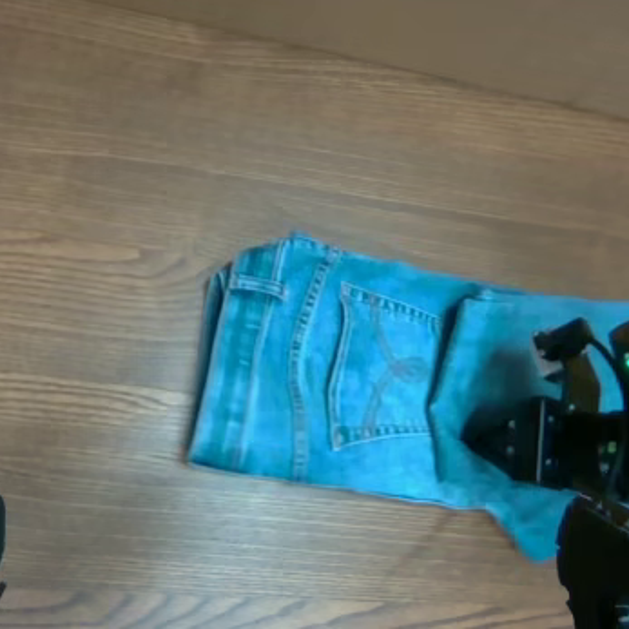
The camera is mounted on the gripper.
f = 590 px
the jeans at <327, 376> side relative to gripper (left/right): right
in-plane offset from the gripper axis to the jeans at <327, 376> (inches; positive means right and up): 1, -9
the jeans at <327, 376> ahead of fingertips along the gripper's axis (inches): 15
